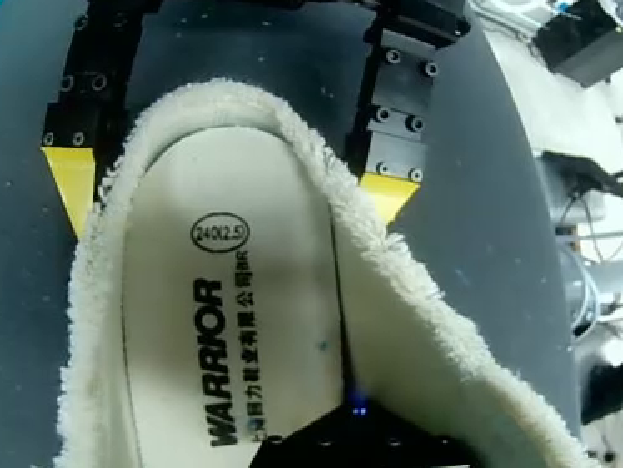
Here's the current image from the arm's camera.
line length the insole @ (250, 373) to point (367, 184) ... 68 mm
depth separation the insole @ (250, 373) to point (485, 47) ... 125 mm
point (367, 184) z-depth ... 111 mm
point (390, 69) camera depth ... 104 mm
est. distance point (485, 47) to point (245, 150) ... 223 mm
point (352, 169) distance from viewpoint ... 115 mm
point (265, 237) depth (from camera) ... 106 mm
